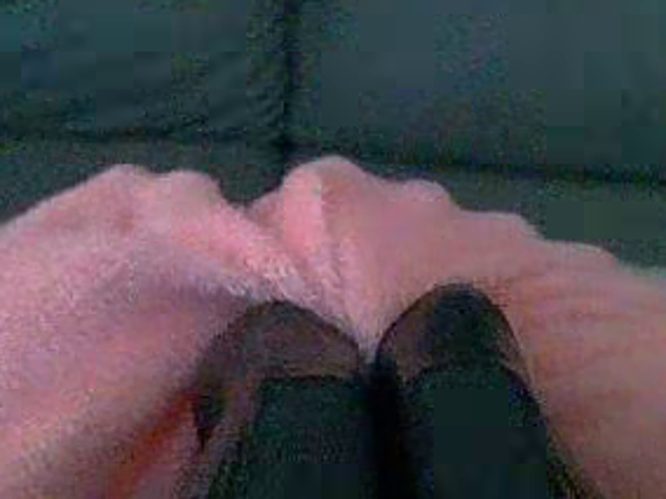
Need depth of the spot at pixel <416, 490> from the camera. I need it in millimetres. Leave out the unit.
Answer:
66
Need depth of the spot at pixel <275, 333> from the camera. I need it in millimetres. Leave out the unit.
Answer:
87
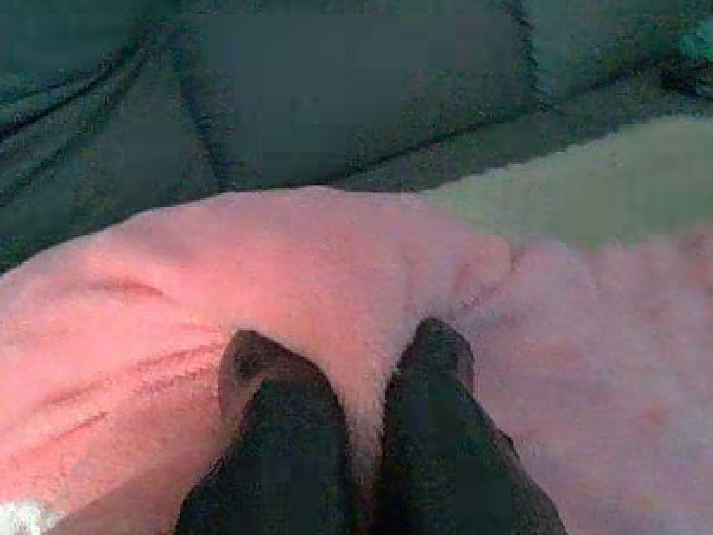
Need depth of the spot at pixel <449, 68> from the camera. I need it in millimetres. Leave out the unit.
Answer:
887
Need depth of the spot at pixel <439, 109> from the camera. I need it in millimetres. Leave out the unit.
Answer:
889
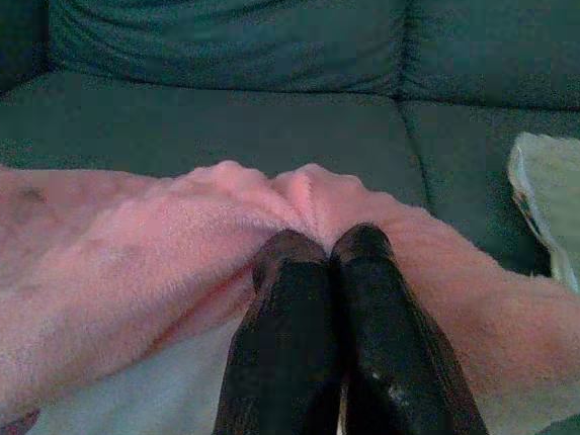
Need depth of the spot at pixel <265, 19> from the camera. I need it in millimetres. Leave out the unit.
Answer:
478
Need depth of the spot at pixel <360, 34> from the camera. I need it in millimetres. Leave out the unit.
Answer:
500
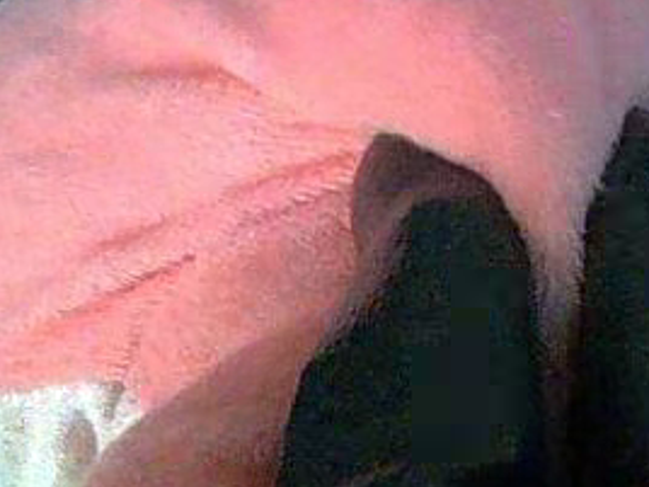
Need depth of the spot at pixel <216, 100> from the camera. I need it in millimetres. Leave out the unit.
Answer:
115
Need depth of the spot at pixel <611, 23> from the camera. I need it in millimetres. Leave out the unit.
Answer:
99
